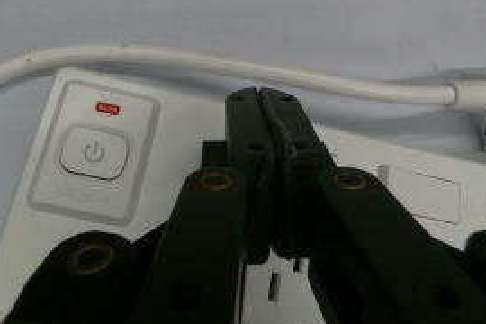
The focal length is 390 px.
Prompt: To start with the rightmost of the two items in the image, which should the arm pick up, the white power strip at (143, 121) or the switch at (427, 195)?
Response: the switch

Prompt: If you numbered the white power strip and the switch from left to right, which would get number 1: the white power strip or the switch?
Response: the white power strip

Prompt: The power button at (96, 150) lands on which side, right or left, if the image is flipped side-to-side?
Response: right

